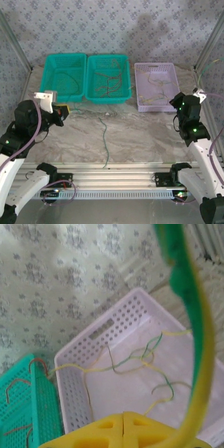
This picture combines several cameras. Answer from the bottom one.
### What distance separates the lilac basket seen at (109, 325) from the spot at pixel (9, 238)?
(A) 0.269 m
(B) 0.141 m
(A) 0.269 m

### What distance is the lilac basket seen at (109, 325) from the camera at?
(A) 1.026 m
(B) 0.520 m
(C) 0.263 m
(B) 0.520 m

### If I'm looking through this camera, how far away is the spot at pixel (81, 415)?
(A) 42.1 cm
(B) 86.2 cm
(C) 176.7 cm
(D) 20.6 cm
(A) 42.1 cm

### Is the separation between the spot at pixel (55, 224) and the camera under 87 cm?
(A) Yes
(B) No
(A) Yes

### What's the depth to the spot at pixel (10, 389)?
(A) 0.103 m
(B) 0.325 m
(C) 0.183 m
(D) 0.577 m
(D) 0.577 m

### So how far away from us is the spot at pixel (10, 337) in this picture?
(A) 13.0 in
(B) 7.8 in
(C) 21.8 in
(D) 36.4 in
(C) 21.8 in

